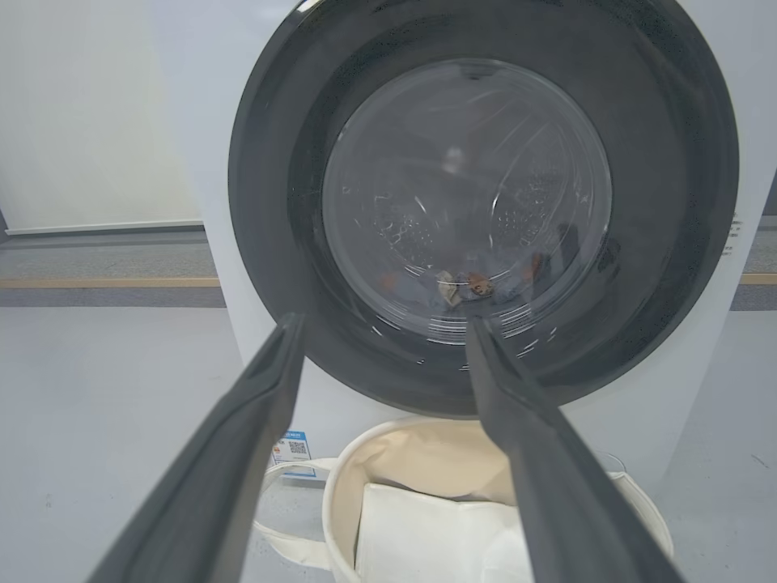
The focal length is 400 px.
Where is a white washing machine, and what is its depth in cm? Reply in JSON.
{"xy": [500, 160], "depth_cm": 41.5}
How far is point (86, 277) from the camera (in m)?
1.402
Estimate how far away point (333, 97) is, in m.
0.370
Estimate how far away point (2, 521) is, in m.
0.675
